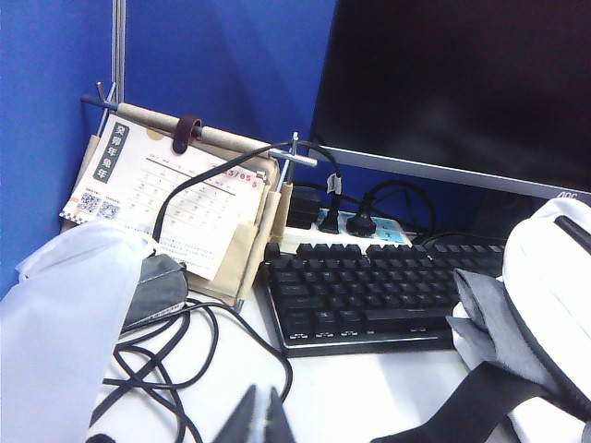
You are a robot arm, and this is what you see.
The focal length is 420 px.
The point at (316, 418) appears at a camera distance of 305 mm.
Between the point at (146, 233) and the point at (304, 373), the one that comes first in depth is the point at (304, 373).
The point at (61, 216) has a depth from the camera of 398 mm.
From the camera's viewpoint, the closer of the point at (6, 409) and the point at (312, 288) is the point at (6, 409).
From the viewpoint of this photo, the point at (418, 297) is 412 mm away.
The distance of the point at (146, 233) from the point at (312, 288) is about 166 mm.
